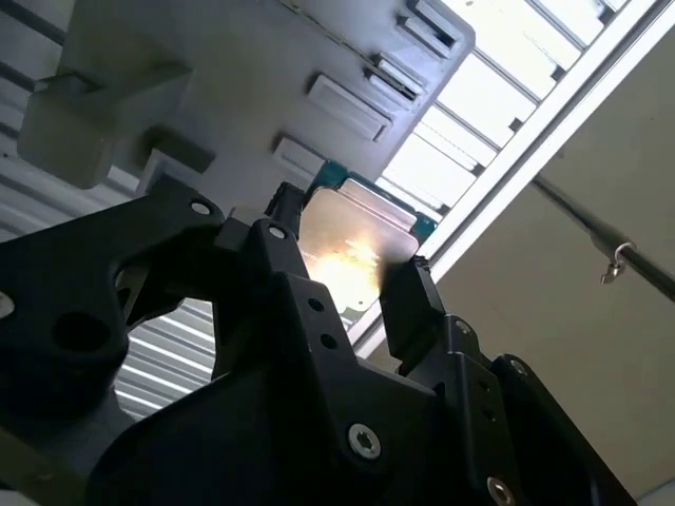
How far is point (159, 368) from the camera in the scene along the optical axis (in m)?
0.412

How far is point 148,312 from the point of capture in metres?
0.094

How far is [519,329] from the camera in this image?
146.7 centimetres

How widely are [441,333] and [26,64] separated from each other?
0.312 meters

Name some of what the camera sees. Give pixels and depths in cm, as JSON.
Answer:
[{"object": "grey plastic fixture", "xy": [244, 63], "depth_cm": 26.6}, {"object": "cpu", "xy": [353, 248], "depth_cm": 13.9}]

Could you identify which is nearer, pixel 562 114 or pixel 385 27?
pixel 385 27

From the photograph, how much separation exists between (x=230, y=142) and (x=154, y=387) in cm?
27.9

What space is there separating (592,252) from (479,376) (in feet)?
4.732

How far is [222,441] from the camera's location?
6.1cm

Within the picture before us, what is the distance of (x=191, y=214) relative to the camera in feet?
0.336

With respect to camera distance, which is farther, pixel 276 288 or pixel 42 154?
pixel 42 154

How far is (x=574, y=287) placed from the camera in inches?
54.17

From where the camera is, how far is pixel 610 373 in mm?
1591

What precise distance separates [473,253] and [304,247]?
4.089 ft

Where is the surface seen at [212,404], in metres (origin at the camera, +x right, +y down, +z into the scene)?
(-0.020, 0.024, 0.065)

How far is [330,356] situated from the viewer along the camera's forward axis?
0.074 metres

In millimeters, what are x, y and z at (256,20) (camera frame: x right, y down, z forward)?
(-49, -142, 254)

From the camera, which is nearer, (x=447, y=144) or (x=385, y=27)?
(x=385, y=27)
